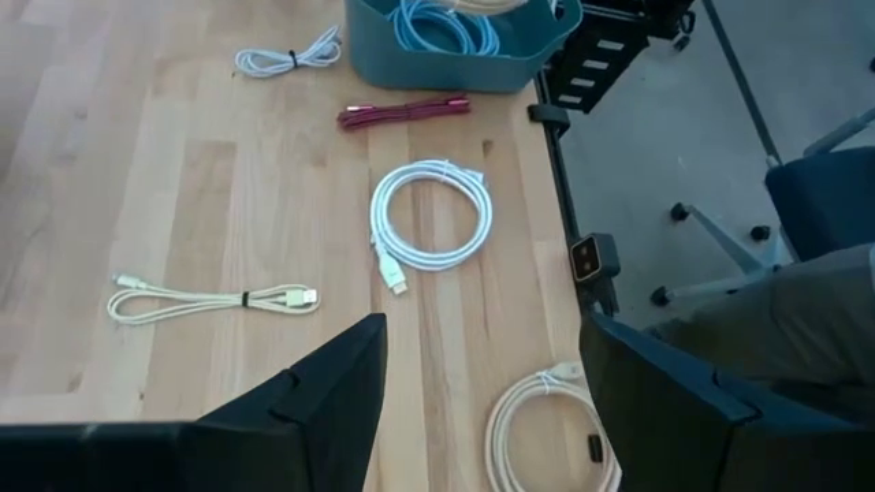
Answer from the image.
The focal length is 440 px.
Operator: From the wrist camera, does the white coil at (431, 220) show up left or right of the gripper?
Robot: left
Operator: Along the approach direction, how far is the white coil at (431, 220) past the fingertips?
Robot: 0.377m
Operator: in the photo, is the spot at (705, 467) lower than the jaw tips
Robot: yes
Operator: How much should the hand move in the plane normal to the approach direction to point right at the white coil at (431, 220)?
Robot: 0.022m left; 0.081m down
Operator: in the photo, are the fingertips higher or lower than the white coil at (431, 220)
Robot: lower
